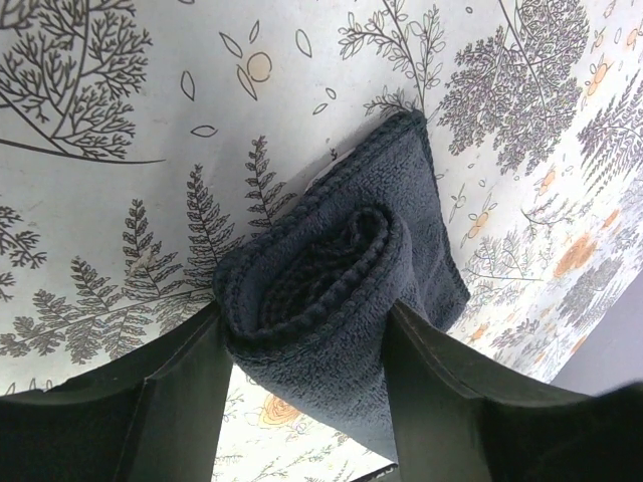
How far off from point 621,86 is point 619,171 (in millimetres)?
105

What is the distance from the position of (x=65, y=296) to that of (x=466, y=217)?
180mm

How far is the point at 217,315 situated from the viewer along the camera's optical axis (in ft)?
0.393

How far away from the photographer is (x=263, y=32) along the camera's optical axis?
0.105m

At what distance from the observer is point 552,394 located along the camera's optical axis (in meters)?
0.067

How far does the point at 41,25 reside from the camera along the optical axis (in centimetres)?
7.9

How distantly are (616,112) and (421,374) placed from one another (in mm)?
261

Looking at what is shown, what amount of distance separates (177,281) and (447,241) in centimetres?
13.4

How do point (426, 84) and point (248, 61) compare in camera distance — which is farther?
point (426, 84)

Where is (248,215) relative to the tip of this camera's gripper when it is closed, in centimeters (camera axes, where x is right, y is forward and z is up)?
(-1.7, -1.6, 2.9)

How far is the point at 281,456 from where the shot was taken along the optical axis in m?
0.241

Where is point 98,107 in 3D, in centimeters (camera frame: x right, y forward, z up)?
(-4.8, 9.2, 2.9)

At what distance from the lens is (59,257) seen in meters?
0.104

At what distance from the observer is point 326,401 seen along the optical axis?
0.452ft

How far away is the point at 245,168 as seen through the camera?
0.123 metres

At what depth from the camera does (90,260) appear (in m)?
0.110

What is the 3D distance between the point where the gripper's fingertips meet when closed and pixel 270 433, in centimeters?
10.6

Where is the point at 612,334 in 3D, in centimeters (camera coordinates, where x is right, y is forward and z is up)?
(47.3, 70.4, -15.3)

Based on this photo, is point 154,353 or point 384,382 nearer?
point 154,353

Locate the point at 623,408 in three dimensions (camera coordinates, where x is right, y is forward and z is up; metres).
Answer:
(0.026, 0.038, -0.015)

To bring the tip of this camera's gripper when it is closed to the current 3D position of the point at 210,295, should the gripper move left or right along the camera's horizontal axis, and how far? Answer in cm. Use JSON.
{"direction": "left", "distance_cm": 3.2}

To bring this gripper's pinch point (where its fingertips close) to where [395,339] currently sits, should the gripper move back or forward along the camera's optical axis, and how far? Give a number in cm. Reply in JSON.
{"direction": "back", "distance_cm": 3.1}

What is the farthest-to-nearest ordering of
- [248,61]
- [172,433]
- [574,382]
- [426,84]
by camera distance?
[574,382]
[426,84]
[248,61]
[172,433]

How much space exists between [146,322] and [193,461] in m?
0.051

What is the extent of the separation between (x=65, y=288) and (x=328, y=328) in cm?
6.9

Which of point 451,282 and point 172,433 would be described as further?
point 451,282

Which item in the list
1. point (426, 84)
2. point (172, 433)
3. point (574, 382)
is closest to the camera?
point (172, 433)
